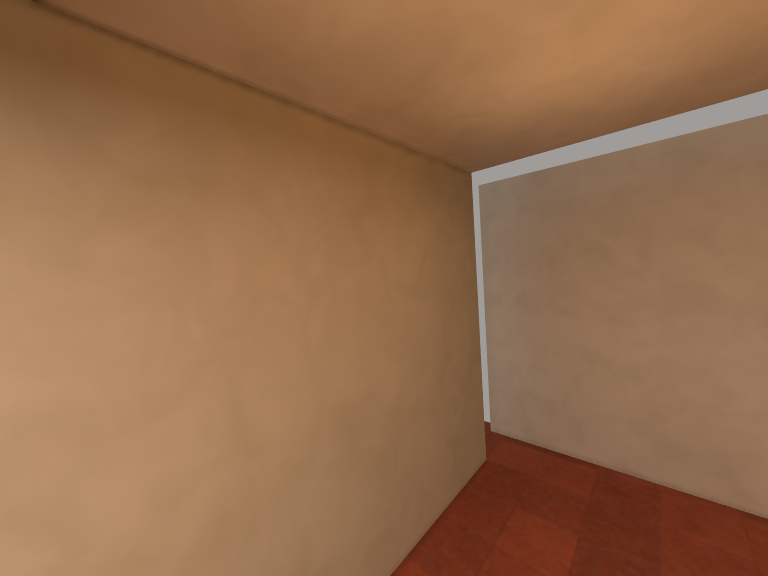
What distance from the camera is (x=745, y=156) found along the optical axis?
240.5cm

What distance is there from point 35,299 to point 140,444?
0.637 meters

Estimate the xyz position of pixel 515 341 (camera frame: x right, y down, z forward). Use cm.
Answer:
(162.4, 66.1, 375.8)

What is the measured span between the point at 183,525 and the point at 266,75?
2.056 m

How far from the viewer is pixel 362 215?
6.859 feet

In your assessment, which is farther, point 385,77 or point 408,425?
point 408,425

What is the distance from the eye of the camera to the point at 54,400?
40.38 inches

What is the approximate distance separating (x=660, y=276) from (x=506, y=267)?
1410mm

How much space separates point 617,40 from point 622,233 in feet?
6.896

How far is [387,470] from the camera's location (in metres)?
2.260

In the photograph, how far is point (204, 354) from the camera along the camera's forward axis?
136.3cm

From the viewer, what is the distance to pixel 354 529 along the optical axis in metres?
2.015

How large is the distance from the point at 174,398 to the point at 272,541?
96.5cm

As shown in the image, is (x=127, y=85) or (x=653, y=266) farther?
(x=653, y=266)

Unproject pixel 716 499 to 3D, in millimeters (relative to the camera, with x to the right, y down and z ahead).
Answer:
(2958, 1881, 2706)

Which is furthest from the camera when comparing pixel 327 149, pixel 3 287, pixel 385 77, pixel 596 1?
pixel 327 149

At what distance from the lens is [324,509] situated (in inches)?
72.36

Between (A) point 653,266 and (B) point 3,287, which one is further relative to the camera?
(A) point 653,266

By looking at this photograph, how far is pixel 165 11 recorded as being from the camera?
1072mm

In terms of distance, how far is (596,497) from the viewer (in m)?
2.860

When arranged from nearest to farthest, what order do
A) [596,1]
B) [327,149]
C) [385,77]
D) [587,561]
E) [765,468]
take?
1. [596,1]
2. [385,77]
3. [327,149]
4. [587,561]
5. [765,468]

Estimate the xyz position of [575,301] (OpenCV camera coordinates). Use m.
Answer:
(2.068, 0.146, 3.284)

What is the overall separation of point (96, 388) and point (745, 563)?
4.115 meters
